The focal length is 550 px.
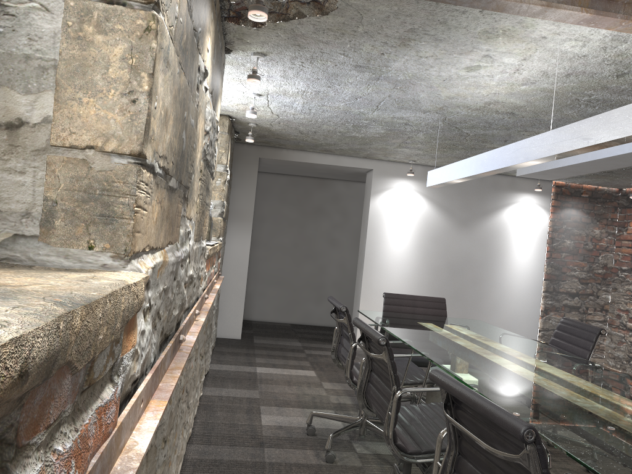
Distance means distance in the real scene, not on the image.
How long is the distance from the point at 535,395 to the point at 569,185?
4.86 m

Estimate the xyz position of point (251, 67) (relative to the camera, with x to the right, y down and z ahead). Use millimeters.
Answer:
(-383, -1007, 3252)

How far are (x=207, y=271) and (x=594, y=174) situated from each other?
177 inches

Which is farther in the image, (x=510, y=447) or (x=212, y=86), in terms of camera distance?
(x=212, y=86)

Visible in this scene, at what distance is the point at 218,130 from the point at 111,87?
186 centimetres

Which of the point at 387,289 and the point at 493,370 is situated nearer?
the point at 493,370

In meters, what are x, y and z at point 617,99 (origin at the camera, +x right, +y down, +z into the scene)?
(1.74, -0.79, 3.15)

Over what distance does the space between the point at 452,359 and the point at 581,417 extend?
748 mm

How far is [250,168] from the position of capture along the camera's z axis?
6023 mm

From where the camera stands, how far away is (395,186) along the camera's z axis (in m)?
6.24

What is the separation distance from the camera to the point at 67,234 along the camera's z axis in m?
0.99

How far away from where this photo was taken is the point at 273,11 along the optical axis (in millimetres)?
2446

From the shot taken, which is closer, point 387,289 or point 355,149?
point 355,149

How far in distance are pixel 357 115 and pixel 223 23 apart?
5.79ft

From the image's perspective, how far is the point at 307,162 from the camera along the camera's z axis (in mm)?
6106

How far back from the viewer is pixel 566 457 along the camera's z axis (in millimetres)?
3350

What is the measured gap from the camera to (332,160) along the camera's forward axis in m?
6.14

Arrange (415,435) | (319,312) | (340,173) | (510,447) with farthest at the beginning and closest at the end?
(319,312)
(340,173)
(415,435)
(510,447)

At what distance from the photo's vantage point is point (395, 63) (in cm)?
292

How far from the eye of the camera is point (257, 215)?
291 inches

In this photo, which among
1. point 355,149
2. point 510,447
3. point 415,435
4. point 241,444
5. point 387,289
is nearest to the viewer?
point 510,447

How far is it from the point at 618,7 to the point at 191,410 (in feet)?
8.71

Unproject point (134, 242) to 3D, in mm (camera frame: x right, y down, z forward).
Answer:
(-337, 10, 1019)
